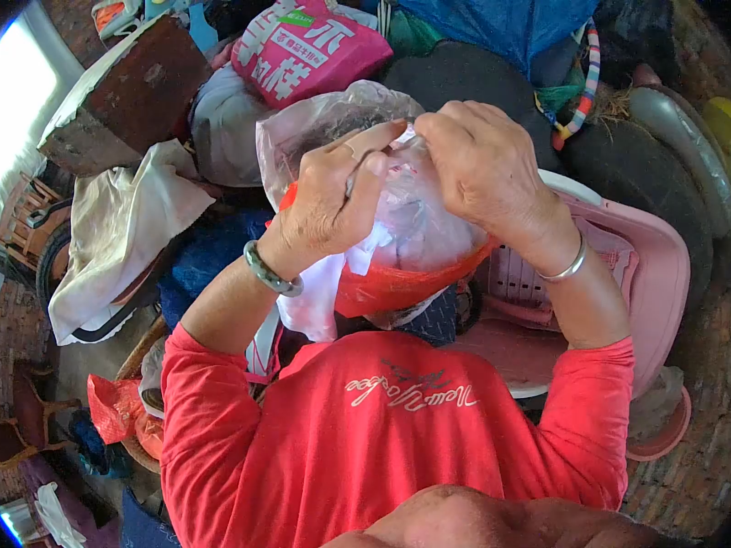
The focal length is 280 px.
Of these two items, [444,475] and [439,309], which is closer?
[444,475]

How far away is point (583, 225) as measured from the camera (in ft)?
2.289

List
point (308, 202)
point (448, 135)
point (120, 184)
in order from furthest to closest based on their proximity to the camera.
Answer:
point (120, 184) > point (308, 202) > point (448, 135)

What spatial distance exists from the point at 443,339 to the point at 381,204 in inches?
13.95

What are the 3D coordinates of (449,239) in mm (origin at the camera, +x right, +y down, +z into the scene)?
(93, -38, 304)

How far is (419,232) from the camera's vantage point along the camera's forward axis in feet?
1.144

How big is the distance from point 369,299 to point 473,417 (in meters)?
0.201

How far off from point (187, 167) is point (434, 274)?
867 mm

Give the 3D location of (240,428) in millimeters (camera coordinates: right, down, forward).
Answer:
(-108, 133, 200)

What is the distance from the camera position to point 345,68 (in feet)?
2.031

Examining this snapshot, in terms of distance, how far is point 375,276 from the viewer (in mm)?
335

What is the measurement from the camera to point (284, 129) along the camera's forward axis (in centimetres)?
44.9

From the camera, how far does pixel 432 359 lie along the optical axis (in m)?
0.334

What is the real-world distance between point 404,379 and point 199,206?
57.8 centimetres

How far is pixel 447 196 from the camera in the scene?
195 millimetres

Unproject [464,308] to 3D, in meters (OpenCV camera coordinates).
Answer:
(0.336, 0.118, 0.918)

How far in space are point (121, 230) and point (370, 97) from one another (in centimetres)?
77.6

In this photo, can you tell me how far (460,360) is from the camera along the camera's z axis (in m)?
0.326

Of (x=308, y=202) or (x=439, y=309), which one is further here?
(x=439, y=309)

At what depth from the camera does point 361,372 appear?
0.277 m

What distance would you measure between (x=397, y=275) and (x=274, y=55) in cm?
74.1

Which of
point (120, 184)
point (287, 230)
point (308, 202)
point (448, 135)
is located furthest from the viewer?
point (120, 184)
